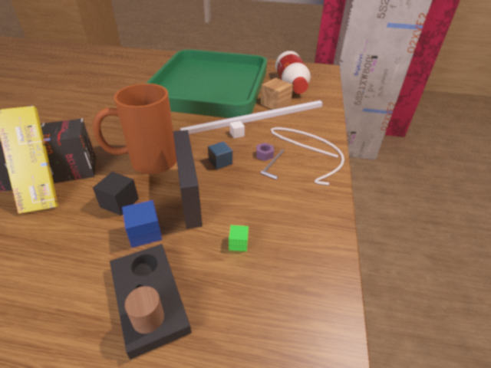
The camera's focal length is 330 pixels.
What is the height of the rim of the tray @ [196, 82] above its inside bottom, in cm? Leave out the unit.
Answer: 2
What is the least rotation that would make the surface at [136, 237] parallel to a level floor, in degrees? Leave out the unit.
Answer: 90
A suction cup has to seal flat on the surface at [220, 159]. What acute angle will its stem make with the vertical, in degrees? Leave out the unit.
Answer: 90
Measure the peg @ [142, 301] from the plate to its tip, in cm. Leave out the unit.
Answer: 3
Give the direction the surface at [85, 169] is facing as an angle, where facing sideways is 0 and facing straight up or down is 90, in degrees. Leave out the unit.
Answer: 0
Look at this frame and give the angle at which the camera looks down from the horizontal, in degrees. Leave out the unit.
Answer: 41
